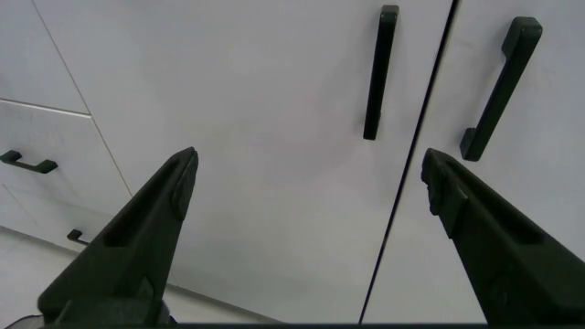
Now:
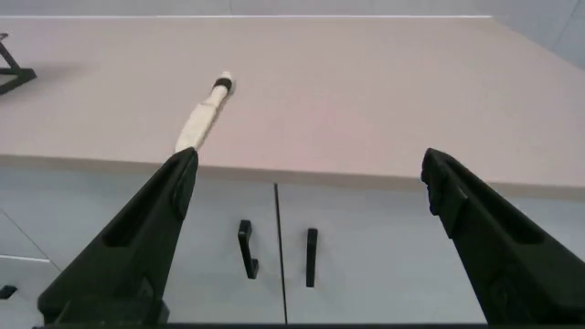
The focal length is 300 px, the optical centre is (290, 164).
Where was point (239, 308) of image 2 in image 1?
[324, 218]
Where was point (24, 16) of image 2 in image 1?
out of view
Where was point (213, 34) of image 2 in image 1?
out of view
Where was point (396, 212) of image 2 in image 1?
out of view
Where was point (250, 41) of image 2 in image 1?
out of view
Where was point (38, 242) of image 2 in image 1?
[82, 70]
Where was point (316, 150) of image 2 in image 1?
out of view
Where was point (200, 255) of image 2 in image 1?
[304, 86]
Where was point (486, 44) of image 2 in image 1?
out of view
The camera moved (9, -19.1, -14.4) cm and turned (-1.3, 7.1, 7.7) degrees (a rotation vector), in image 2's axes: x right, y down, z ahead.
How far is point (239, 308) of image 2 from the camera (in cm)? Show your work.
In image 1: (324, 218)
Lens distortion: small
Without the rotation = (324, 218) rotated by (1.3, -7.1, -7.7) degrees = (293, 208)
Parallax in y = 208 − 308 = -100 px
Pixels from centre = 208 − 164 = 44 px
Depth = (focal length × move down − pixels from centre × move ahead) ÷ parallax = (300 × (-19.1) − 44 × (-14.4)) ÷ (-100) = (-5730 − (-633.6)) ÷ (-100) = -5096.4 ÷ (-100) = 51.0 cm
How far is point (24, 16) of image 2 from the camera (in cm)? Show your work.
In image 1: out of view, so can't triangulate
Depth ≈ 73.2 cm
